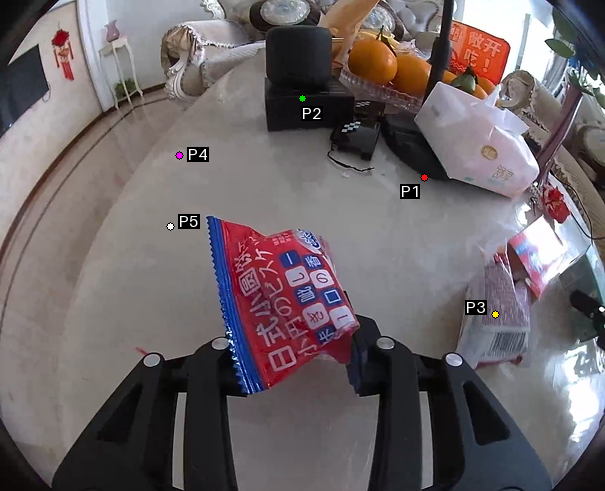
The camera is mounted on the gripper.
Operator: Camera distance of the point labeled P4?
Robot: 8.5 inches
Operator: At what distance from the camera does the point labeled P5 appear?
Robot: 6.3 inches
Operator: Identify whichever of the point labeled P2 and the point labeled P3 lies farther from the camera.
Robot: the point labeled P2
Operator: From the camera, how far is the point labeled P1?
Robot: 7.7 inches
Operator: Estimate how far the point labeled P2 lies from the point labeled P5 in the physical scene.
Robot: 7.0 inches
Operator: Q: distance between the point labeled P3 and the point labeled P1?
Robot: 6.1 inches
